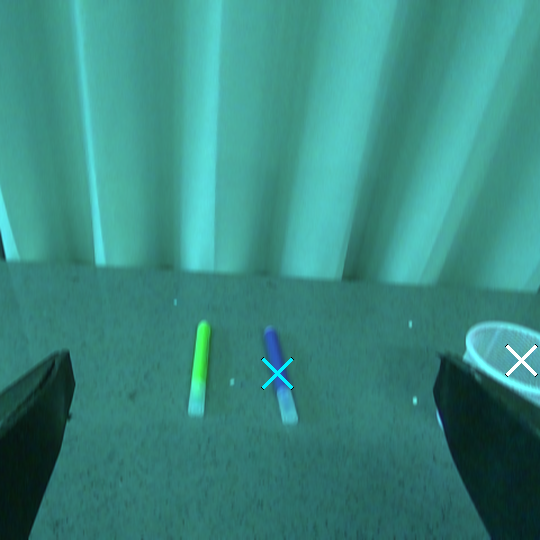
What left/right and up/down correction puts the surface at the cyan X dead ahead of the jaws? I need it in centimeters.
6.5 right and 26.2 down
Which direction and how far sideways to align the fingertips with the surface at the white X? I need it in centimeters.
29.7 right
